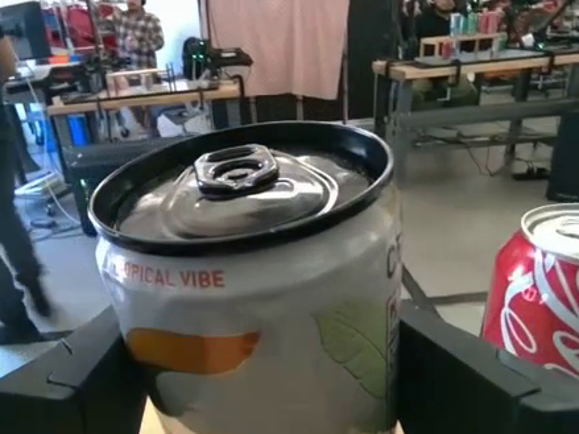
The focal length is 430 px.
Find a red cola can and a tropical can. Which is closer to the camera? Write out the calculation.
Red cola can: at (577, 310), depth ~ 14.3 cm
Tropical can: at (245, 290), depth ~ 6.4 cm
Depths: 6.4 < 14.3
Answer: tropical can
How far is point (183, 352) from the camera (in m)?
0.07
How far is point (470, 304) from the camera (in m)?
1.94
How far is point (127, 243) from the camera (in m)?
0.07
